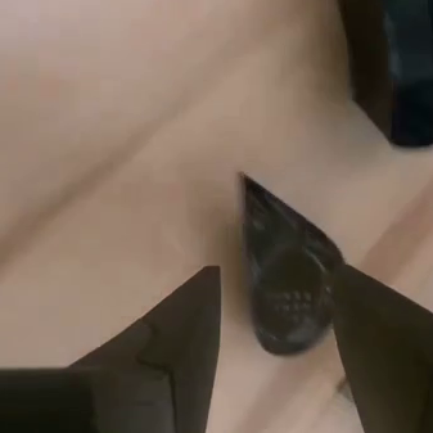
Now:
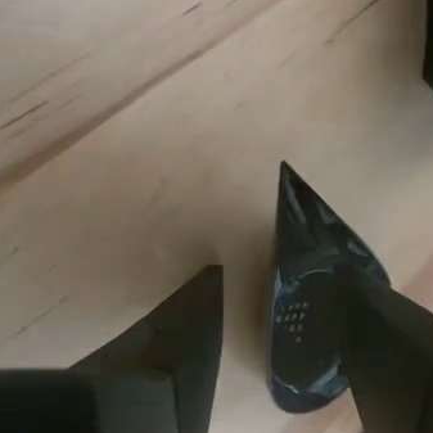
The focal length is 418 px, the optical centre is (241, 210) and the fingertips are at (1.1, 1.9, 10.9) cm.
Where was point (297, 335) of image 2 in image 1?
[275, 304]
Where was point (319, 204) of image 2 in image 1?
[277, 206]
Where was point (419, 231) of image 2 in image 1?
[368, 216]
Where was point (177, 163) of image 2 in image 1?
[175, 180]
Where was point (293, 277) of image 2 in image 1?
[266, 261]
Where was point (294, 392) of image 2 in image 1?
[276, 340]
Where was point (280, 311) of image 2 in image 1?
[259, 284]
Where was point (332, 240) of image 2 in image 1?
[292, 232]
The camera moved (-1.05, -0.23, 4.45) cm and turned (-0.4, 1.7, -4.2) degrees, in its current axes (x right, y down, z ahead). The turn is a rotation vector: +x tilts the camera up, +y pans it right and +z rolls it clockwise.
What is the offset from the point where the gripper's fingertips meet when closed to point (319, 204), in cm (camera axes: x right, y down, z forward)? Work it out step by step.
In image 1: (277, 206)
Lens distortion: small
Without the rotation = (277, 206) rotated by (0.4, -1.7, 4.2) degrees = (265, 205)
Parallax in x = 265 - 319 = -54 px
Pixels from centre = 265 - 241 = 24 px
Depth = (focal length * move right - pixels from centre * move ahead) / parallax = (418 * (-1.05) - 24 * 4.45) / (-54) = (-438.9 - 106.8) / (-54) = -545.7 / (-54) = 10.1 cm
Right of the camera = (x - centre x) * depth / focal length = (319 - 241) * 10.1 / 418 = 1.9 cm
Down from the camera = (y - centre y) * depth / focal length = (204 - 210) * 10.1 / 418 = -0.1 cm
Offset = (right, down, depth) - fingertips = (1.9, -0.1, 10.1) - (1.1, 1.9, 10.9) = (0.8, -2.0, -0.8) cm
Between the fingers? no
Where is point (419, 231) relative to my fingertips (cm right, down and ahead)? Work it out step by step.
In image 1: (368, 216)
Lens distortion: small
Without the rotation = (368, 216) rotated by (0.4, -1.7, 4.2) degrees = (354, 222)
Parallax in x = 354 - 419 = -65 px
Pixels from centre = 354 - 241 = 113 px
Depth = (focal length * move right - pixels from centre * move ahead) / parallax = (418 * (-1.05) - 113 * 4.45) / (-65) = (-438.9 - 502.85) / (-65) = -941.75 / (-65) = 14.5 cm
Right of the camera = (x - centre x) * depth / focal length = (419 - 241) * 14.5 / 418 = 6.2 cm
Down from the camera = (y - centre y) * depth / focal length = (231 - 210) * 14.5 / 418 = 0.7 cm
Offset = (right, down, depth) - fingertips = (6.2, 0.7, 14.5) - (1.1, 1.9, 10.9) = (5.1, -1.2, 3.6) cm
Between the fingers? no
